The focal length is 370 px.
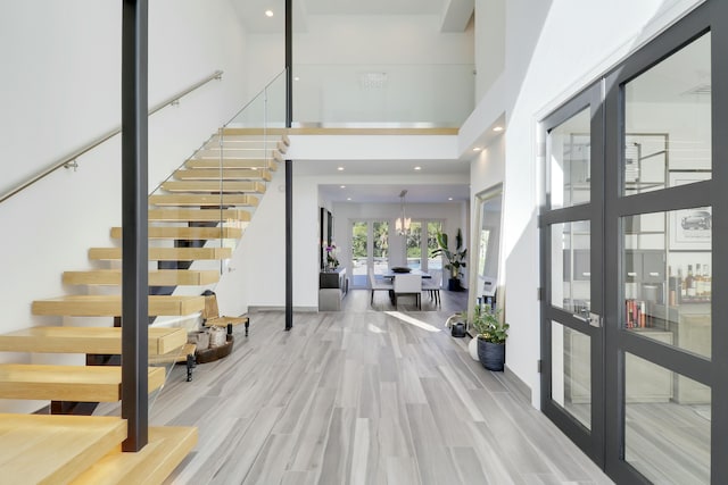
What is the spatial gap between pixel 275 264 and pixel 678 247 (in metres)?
6.49

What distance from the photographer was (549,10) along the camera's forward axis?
9.62 feet

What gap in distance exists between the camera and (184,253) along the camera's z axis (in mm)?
3303

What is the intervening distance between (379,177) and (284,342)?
12.8 ft

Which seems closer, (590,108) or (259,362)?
(590,108)

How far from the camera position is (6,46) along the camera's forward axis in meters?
2.60

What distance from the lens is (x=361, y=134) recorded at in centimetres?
602

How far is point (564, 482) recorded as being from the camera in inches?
83.4

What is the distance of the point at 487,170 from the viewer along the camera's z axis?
5281 mm

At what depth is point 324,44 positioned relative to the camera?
26.7 feet

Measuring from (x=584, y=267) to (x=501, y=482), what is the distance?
57.5 inches

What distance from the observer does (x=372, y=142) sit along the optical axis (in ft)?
19.7

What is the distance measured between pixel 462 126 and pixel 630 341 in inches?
169

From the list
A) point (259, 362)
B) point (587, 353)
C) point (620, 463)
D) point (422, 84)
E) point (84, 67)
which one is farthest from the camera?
point (422, 84)

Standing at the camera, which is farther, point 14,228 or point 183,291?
point 183,291

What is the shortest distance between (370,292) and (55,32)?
895cm

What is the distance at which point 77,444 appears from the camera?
178cm

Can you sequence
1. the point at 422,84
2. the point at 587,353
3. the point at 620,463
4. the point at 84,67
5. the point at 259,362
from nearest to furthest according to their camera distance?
the point at 620,463, the point at 587,353, the point at 84,67, the point at 259,362, the point at 422,84

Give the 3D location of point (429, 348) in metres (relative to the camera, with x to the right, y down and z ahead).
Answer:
(0.86, 1.39, 4.86)

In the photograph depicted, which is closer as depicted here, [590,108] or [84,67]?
[590,108]

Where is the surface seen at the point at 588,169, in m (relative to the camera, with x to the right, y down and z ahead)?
(1.50, -0.49, 2.47)

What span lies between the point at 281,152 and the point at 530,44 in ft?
12.7

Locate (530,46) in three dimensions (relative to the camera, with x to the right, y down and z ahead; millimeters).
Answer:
(1452, -1715, 3236)
